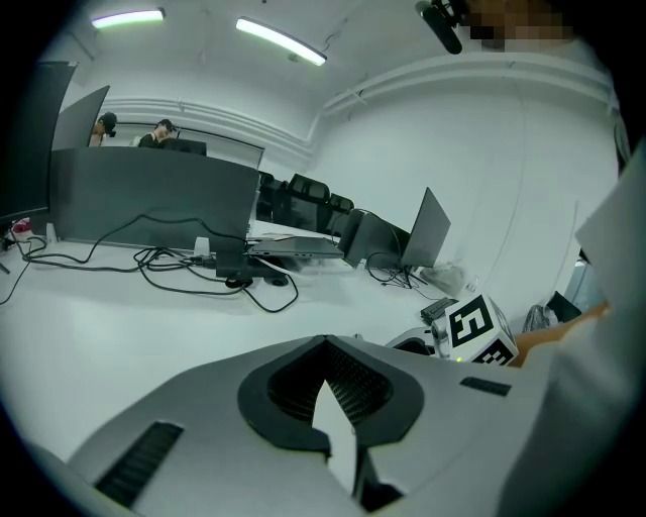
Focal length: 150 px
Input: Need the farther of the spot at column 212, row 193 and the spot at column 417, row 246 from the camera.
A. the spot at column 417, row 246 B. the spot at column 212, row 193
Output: A
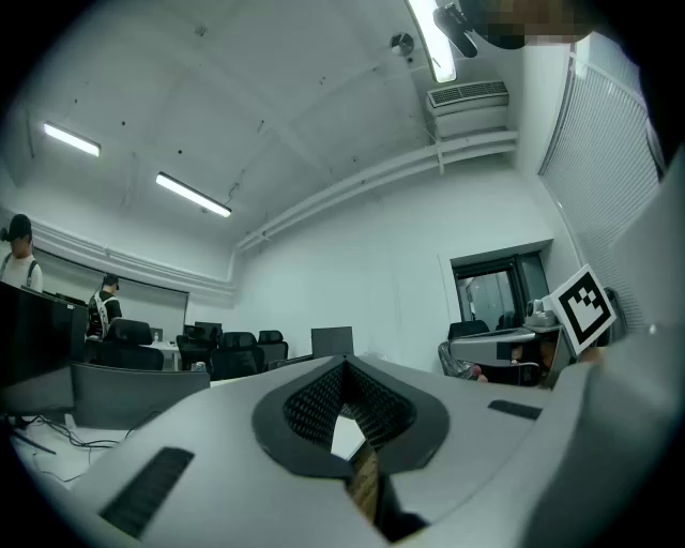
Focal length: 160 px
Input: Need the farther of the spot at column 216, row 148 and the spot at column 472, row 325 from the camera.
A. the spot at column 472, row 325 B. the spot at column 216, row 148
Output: B
